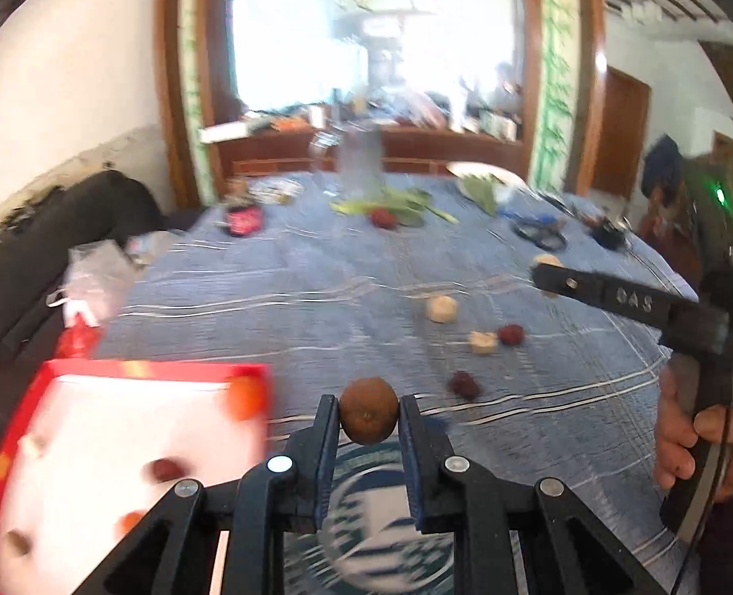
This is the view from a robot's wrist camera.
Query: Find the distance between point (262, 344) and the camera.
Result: Approximately 0.275 metres.
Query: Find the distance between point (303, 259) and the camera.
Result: Approximately 0.390 metres.
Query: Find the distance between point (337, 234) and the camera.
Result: Approximately 0.448 metres.
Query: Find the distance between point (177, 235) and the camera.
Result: Approximately 0.929 metres.
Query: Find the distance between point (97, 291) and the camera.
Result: Approximately 0.528 metres.
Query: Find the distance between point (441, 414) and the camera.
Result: Approximately 0.214 metres.
